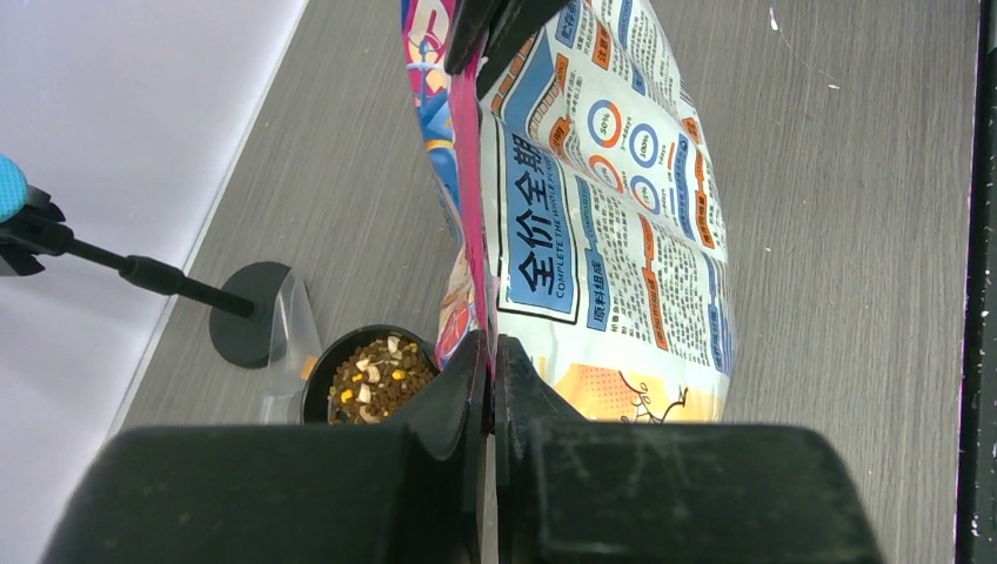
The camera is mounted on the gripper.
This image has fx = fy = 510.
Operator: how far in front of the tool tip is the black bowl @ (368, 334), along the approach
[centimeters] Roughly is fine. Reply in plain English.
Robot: Ignoring sideways offset, the black bowl @ (368, 334) is ahead of the fingertips along the tool axis by 16cm.
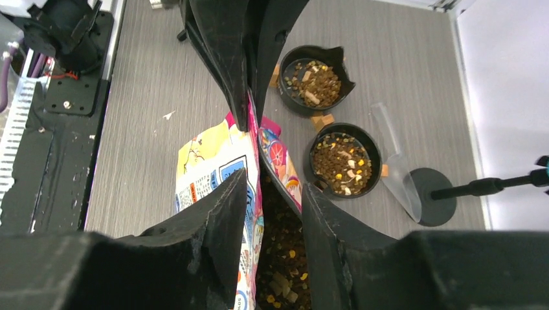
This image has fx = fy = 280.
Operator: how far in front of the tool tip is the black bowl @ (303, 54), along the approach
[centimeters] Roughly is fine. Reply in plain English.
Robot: Ignoring sideways offset, the black bowl @ (303, 54) is ahead of the fingertips along the tool axis by 39cm.
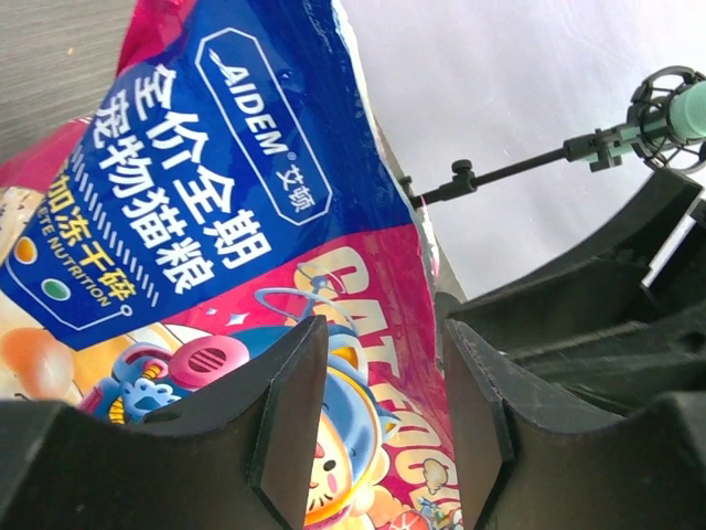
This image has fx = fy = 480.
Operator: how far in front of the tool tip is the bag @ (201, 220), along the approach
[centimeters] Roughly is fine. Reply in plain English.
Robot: Ignoring sideways offset, the bag @ (201, 220) is ahead of the fingertips along the tool axis by 4cm.
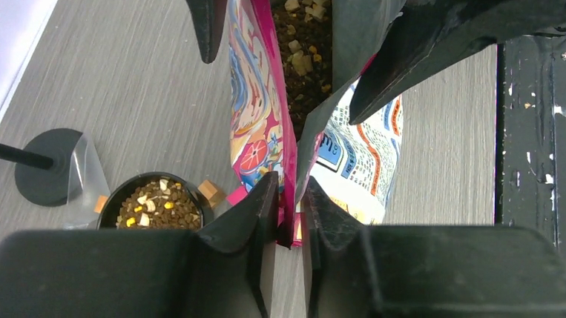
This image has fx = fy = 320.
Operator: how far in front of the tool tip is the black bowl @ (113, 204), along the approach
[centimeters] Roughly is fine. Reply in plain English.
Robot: Ignoring sideways offset, the black bowl @ (113, 204) is ahead of the fingertips along the tool axis by 11cm.
